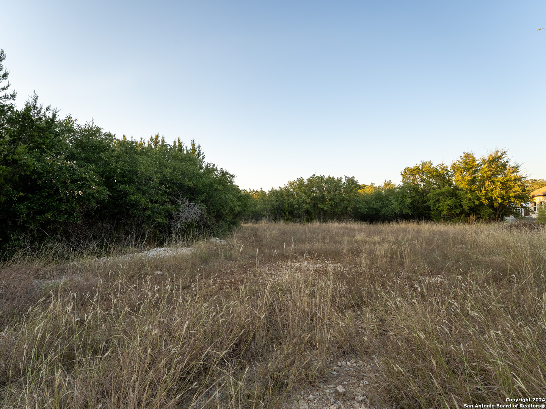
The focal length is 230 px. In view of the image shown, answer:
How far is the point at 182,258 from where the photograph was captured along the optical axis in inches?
225

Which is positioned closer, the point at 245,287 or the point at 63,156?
the point at 245,287

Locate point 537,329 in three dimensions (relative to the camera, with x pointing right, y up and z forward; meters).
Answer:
(2.18, -1.03, 1.92)

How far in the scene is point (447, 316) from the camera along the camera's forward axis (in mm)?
2477

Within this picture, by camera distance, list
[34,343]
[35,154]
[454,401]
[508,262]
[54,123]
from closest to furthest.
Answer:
[454,401]
[34,343]
[508,262]
[35,154]
[54,123]

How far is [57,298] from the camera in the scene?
3.26 metres

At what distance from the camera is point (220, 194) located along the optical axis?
1094 centimetres

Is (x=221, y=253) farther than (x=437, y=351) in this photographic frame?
Yes

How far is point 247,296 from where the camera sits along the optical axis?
3.11 meters

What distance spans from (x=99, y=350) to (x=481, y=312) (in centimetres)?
382

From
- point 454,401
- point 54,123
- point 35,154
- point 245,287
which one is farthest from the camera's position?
point 54,123

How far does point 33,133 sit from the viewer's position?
6.04 m

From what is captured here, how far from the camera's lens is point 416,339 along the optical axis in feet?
6.64

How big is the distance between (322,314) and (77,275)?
438 cm

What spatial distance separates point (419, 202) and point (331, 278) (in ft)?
72.0

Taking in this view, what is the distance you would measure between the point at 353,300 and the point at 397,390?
1711 millimetres

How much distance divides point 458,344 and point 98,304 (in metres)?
3.38

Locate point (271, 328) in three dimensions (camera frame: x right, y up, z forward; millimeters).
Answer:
(-15, -1418, 2652)

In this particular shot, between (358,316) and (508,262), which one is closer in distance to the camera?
(358,316)

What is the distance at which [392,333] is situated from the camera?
2180 mm

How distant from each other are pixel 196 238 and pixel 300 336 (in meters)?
7.48

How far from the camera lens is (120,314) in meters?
2.75

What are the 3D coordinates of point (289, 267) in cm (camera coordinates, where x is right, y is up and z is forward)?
(34, -131, 480)
